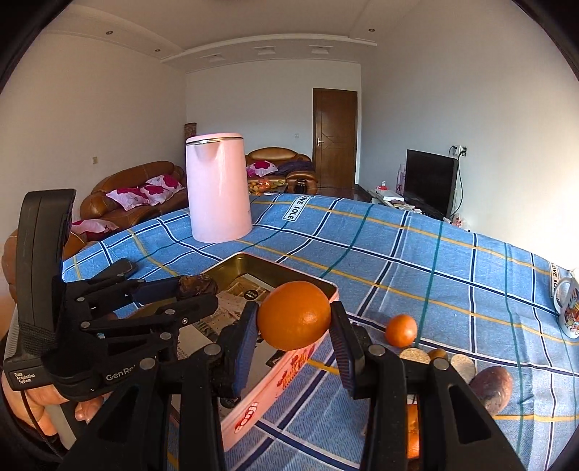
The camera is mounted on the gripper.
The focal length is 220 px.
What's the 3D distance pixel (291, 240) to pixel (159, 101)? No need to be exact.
approximately 4198 millimetres
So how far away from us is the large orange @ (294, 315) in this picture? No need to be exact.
approximately 99 millimetres
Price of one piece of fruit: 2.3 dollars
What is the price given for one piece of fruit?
2.3 dollars
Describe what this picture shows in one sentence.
A black gripper holds a round orange fruit above a table with a blue plaid cloth, a box, more fruit and a pink canister, in a room with brown sofas and a television.
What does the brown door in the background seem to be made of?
Wood
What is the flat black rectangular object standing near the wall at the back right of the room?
It is a television or monitor screen.
